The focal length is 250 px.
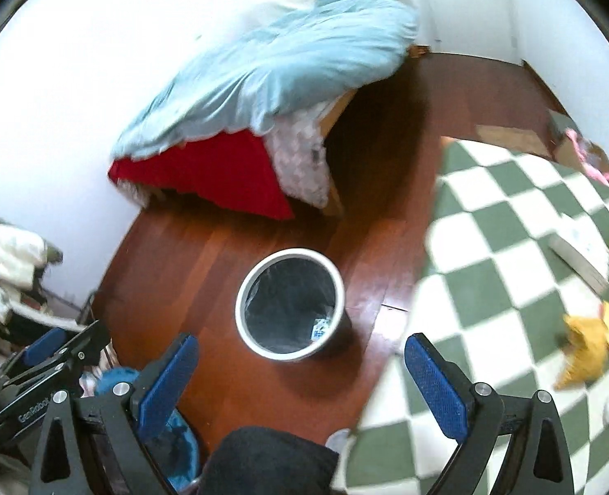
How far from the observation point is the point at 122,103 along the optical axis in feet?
4.079

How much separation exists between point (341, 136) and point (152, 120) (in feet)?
3.078

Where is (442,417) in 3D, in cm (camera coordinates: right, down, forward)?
(5.0, 6.0, 6.5)

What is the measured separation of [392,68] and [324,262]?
760 mm

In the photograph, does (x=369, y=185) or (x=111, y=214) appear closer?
(x=369, y=185)

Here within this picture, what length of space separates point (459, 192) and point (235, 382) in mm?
837

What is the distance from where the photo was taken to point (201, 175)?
961mm

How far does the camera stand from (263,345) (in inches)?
20.85

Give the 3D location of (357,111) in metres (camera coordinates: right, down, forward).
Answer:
(0.312, -0.807, 1.325)

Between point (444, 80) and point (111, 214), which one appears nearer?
point (444, 80)

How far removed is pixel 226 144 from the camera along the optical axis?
2.407 ft

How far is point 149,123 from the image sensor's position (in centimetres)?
88.4

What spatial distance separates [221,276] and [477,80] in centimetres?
207.4

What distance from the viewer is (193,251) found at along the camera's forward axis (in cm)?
118.9

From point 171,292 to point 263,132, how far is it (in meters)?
0.926

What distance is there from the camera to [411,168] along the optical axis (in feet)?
3.154

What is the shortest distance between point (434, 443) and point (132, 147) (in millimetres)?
1548

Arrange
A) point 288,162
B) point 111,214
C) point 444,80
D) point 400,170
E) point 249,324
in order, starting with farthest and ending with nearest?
point 111,214, point 444,80, point 400,170, point 288,162, point 249,324

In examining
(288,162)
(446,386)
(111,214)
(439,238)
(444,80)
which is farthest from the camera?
(111,214)

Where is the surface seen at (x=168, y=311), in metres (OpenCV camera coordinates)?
(-0.646, 0.293, 1.049)

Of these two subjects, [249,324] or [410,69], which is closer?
[249,324]

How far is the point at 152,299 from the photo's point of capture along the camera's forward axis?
1.137m

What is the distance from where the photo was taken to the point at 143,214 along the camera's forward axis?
1650 millimetres
